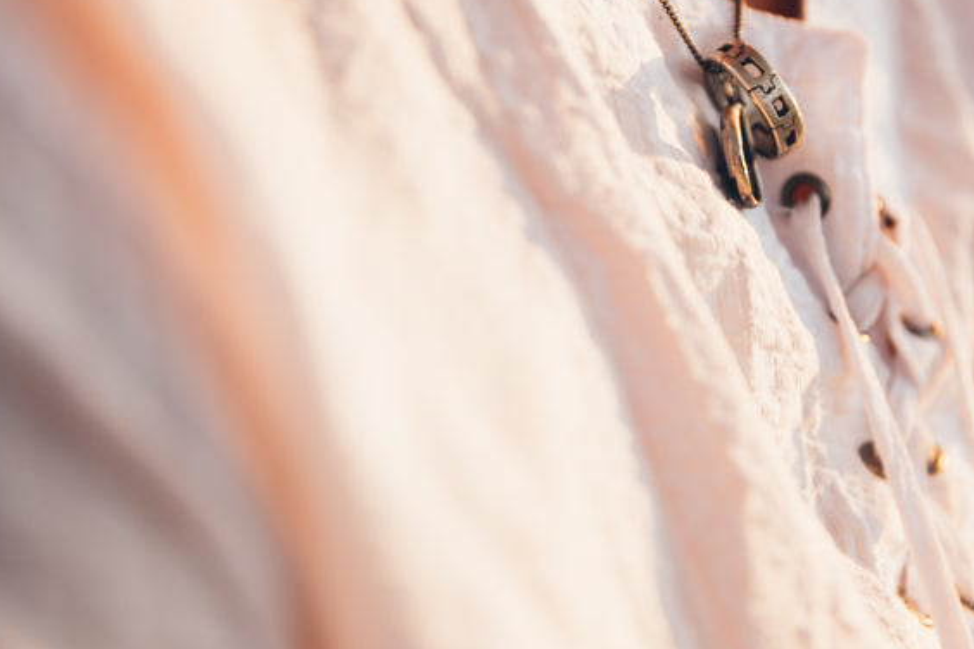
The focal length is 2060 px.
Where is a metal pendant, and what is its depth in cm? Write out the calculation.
Position in the image: (750, 116)
Opposite edges: (743, 42), (758, 204)
Size in the image = √((758 − 743)² + (204 − 42)²) = 163 px
True size ≈ 2.5 cm
Distance = focal length × true size / size in the image = 2060 × 2.5 / 163 = 31.6 cm
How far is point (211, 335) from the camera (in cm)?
24.7
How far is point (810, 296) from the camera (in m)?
0.32
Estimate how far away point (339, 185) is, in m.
0.26
